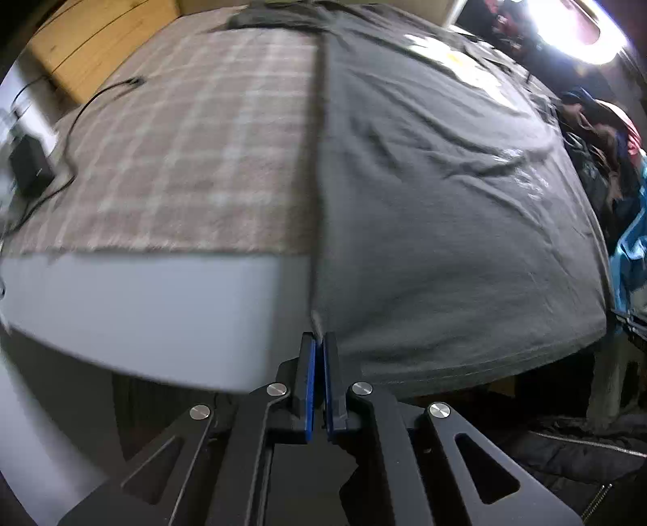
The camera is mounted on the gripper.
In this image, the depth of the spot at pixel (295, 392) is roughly 0.074 meters.
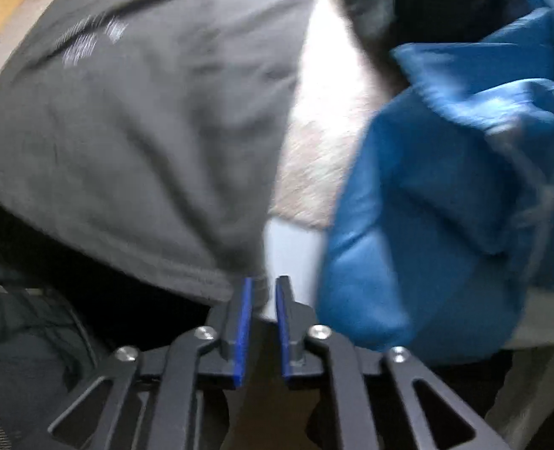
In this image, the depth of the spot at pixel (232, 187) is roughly 0.192 meters.
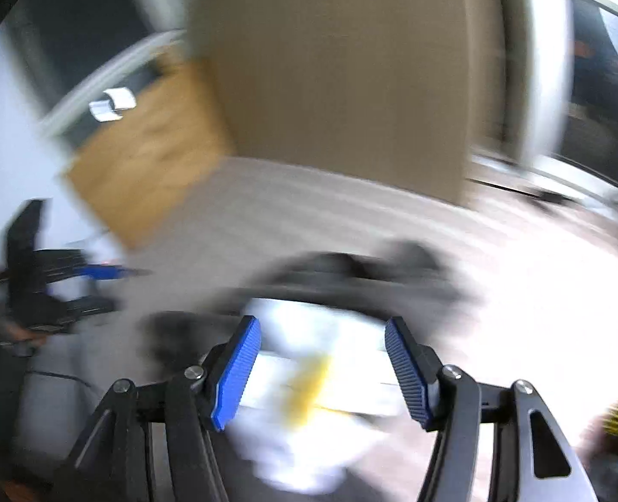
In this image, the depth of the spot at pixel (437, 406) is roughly 0.062 meters.
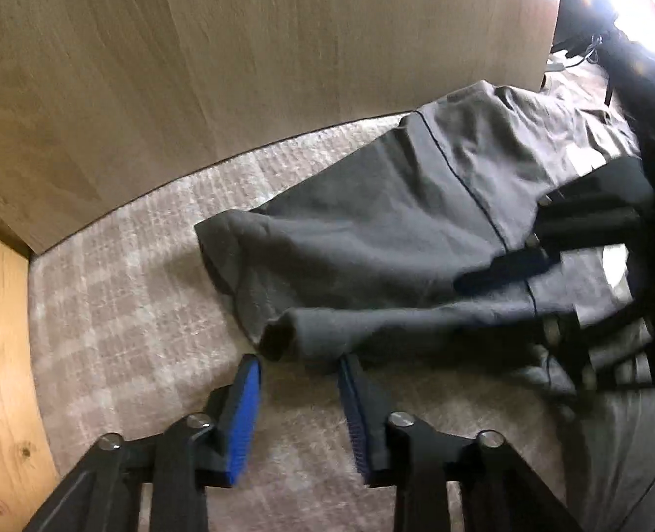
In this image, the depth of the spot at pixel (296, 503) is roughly 0.122 meters.
